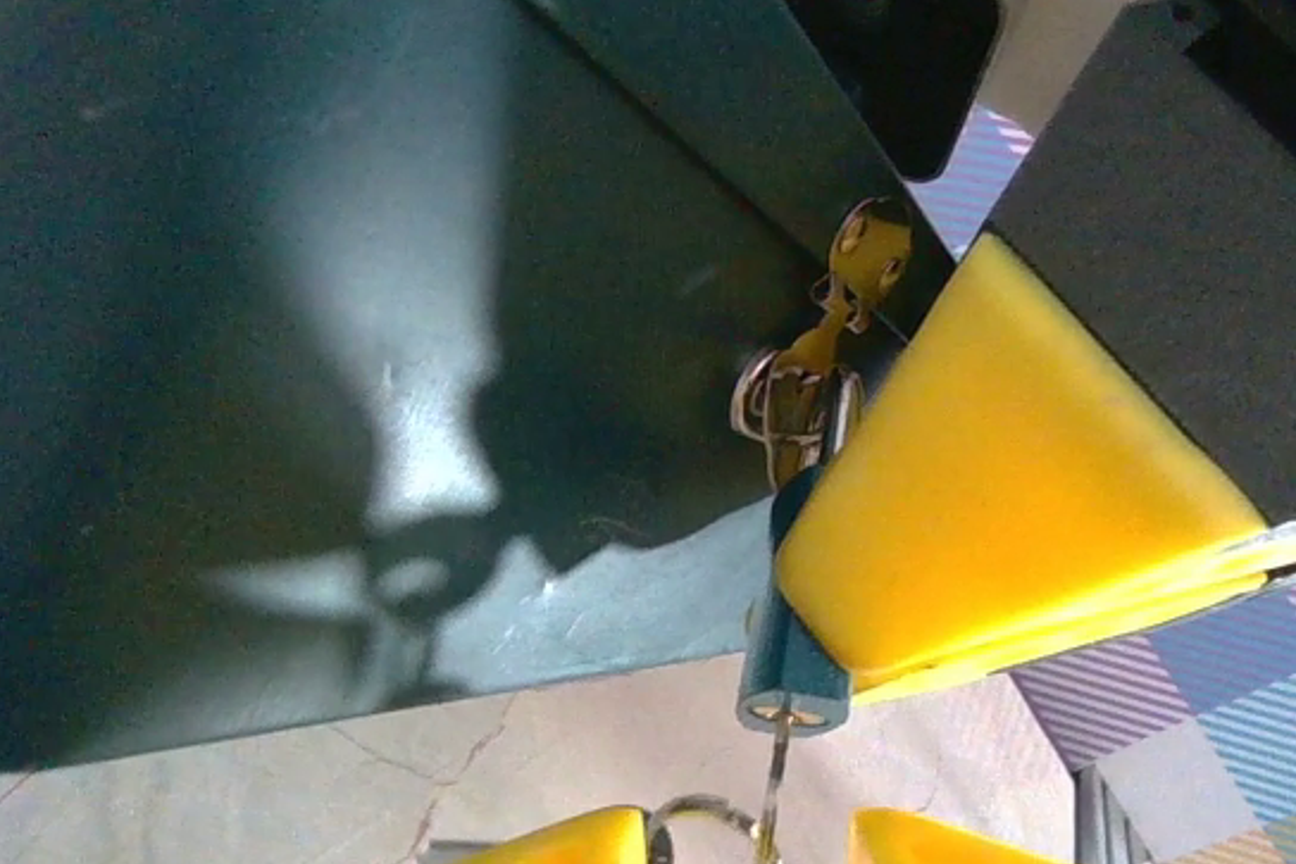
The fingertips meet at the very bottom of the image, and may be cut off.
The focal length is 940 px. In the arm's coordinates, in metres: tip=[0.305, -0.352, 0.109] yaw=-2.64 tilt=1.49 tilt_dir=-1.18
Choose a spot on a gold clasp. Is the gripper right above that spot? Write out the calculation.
Gold clasp: at (863, 248)
Where the gripper would land: (747, 858)
Offset right in the image ≈ -0.029 m (measured in the arm's xy plane; from this camera angle, the point appears right of the landing spot)
Offset up in the image ≈ 0.043 m
Image right, in the arm's axes = (cos(yaw), sin(yaw)) = (cos(-2.64), sin(-2.64)) = (-0.877, -0.481)
Image up, in the arm's axes = (-sin(yaw), cos(yaw)) = (0.481, -0.877)
Move = offset right × image right + offset up × image up = -0.029 × (-0.877, -0.481) + 0.043 × (0.481, -0.877) = (0.046, -0.024) m
New position = tip + move = (0.305, -0.352) + (0.046, -0.024) = (0.351, -0.376) m
Length of the move = √(0.046² + (-0.024)²) = 0.052 m
Lined up (within 0.02 m)? 0.052 ≥ 0.02, so no
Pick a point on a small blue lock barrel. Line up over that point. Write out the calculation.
Small blue lock barrel: at (794, 665)
Where the gripper would land: (747, 858)
Offset right in the image ≈ -0.011 m (measured in the arm's xy plane; from this camera angle, the point appears right of the landing spot)
Offset up in the image ≈ 0.008 m
Image right, in the arm's axes = (cos(yaw), sin(yaw)) = (cos(-2.64), sin(-2.64)) = (-0.877, -0.481)
Image up, in the arm's axes = (-sin(yaw), cos(yaw)) = (0.481, -0.877)
Move = offset right × image right + offset up × image up = -0.011 × (-0.877, -0.481) + 0.008 × (0.481, -0.877) = (0.013, -0.002) m
New position = tip + move = (0.305, -0.352) + (0.013, -0.002) = (0.318, -0.354) m
Length of the move = √(0.013² + (-0.002)²) = 0.013 m
Lined up before moving (within 0.02 m)? 0.013 < 0.02, so yes
